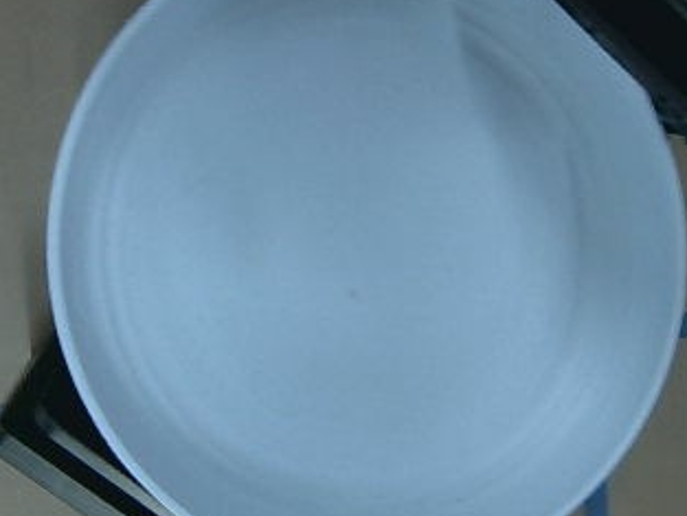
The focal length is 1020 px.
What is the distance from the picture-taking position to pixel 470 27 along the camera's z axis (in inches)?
12.83

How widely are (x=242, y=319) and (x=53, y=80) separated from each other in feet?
0.322

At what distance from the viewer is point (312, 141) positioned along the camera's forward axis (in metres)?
0.327

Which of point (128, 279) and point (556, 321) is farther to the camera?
point (556, 321)

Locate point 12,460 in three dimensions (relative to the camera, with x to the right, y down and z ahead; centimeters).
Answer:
(-8.9, 5.4, 27.9)

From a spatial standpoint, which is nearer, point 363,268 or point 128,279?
point 128,279

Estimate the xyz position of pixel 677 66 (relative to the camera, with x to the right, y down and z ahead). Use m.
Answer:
(0.100, -0.058, 0.302)

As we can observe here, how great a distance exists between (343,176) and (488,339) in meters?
0.075

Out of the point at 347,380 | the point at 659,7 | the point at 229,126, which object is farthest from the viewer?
the point at 347,380

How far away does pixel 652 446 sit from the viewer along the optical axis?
1.282 feet

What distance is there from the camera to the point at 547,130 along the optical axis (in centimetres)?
33.8

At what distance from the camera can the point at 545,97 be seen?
334 millimetres

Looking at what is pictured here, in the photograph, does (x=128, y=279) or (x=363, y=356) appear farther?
(x=363, y=356)

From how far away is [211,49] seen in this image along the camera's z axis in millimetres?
307

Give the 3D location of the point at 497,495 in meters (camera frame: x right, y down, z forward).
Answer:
(0.051, 0.078, 0.332)

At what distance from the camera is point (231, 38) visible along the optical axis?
308 mm

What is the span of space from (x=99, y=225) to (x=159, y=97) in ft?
0.136

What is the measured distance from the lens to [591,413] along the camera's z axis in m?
0.337

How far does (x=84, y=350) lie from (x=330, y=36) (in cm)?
12.1

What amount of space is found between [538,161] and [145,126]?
0.422ft

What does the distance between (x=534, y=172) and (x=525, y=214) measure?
1.4cm

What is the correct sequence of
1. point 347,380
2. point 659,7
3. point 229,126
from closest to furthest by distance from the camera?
point 659,7, point 229,126, point 347,380

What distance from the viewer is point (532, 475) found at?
33.3 cm
